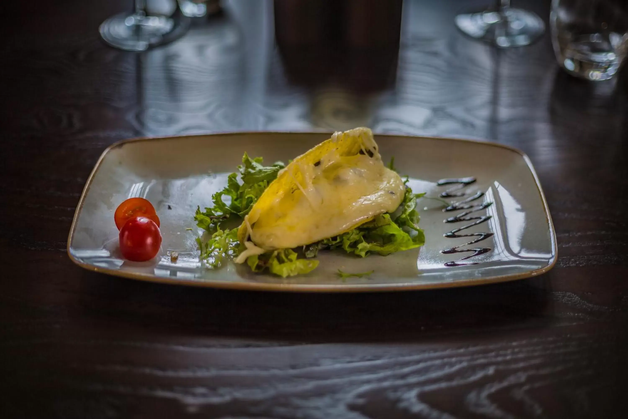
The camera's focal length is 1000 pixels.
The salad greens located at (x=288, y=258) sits 23.8 inches from the camera.
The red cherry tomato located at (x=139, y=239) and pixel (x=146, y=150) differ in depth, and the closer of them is the red cherry tomato located at (x=139, y=239).
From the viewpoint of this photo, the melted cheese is 25.1 inches away.
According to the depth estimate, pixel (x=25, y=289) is 24.4 inches from the camera.
